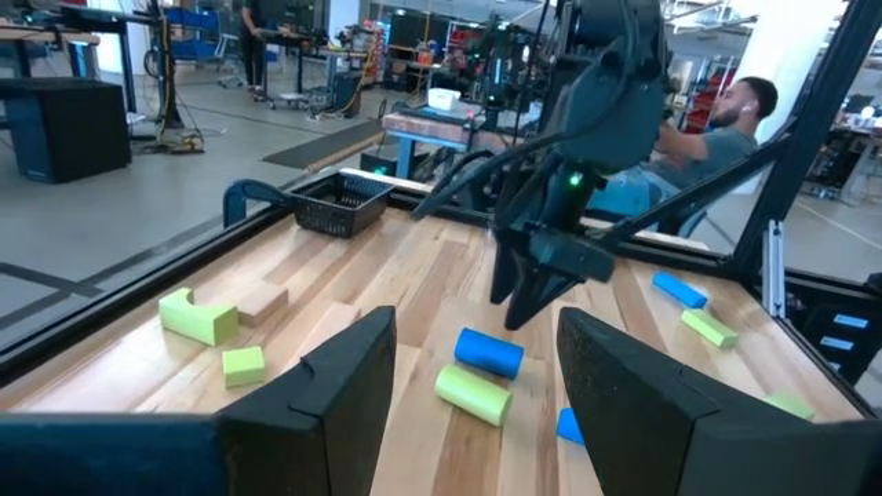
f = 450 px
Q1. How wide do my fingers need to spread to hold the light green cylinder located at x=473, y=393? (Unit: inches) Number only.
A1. 1.1

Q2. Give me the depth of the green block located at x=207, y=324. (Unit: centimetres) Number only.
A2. 39.2

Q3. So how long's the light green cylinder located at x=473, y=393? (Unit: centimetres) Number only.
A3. 6.3

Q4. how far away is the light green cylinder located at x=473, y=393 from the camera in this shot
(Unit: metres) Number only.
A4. 0.369

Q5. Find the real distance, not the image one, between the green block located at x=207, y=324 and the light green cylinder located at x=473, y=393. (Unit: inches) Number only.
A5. 9.5

